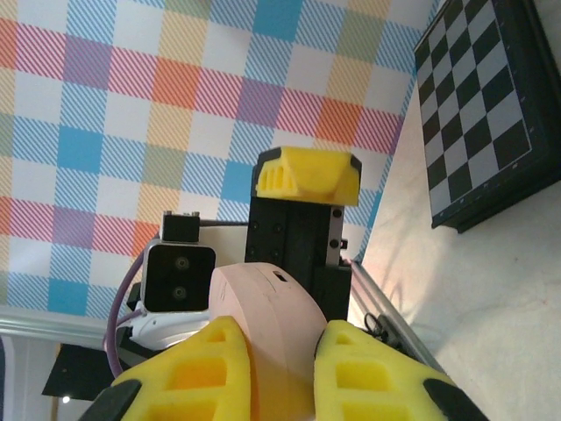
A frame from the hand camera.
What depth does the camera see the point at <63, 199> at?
75.0 centimeters
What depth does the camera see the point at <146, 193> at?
75.5 centimeters
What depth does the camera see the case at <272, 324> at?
8.1 centimeters
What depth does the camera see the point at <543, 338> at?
32.3 centimeters
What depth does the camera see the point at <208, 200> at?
76.8 centimeters
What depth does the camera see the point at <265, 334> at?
7.9 centimeters
